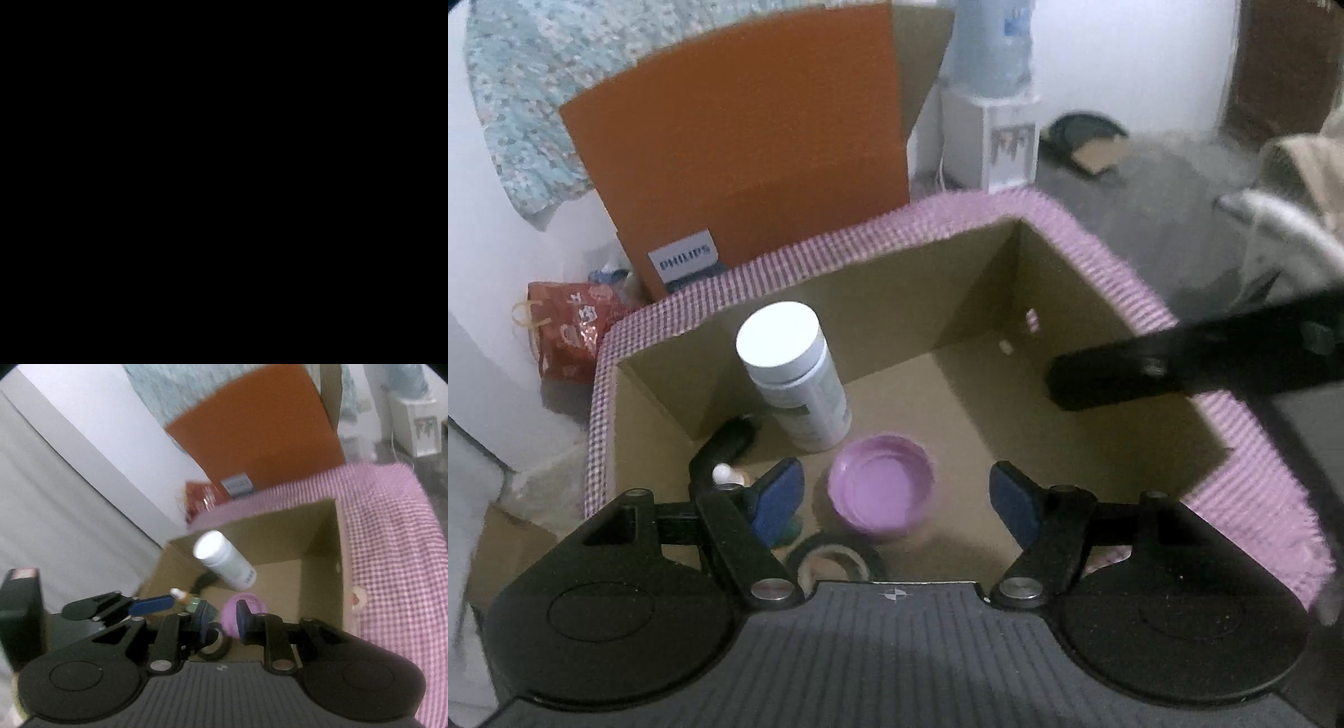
Going by depth from the camera, is the box at (x=1139, y=433) the nearer one relative to pixel (x=618, y=450)?
[a] Yes [b] No
Answer:
b
Depth reading at the grey floor at (x=1149, y=185)?
[a] 0.392 metres [b] 0.734 metres [c] 1.373 metres [d] 0.209 metres
Answer:
c
What distance is pixel (x=918, y=340) from the camera at?
[a] 0.219 metres [b] 0.325 metres
Answer:
b
The tall orange cardboard carton at (x=739, y=151) closer than the crumpled red patterned plastic bag at (x=569, y=330)?
[a] No [b] Yes
Answer:
b
How long would a straight line from the tall orange cardboard carton at (x=739, y=151) to the box at (x=1139, y=433) be?
[a] 0.270 metres [b] 0.493 metres
Answer:
b
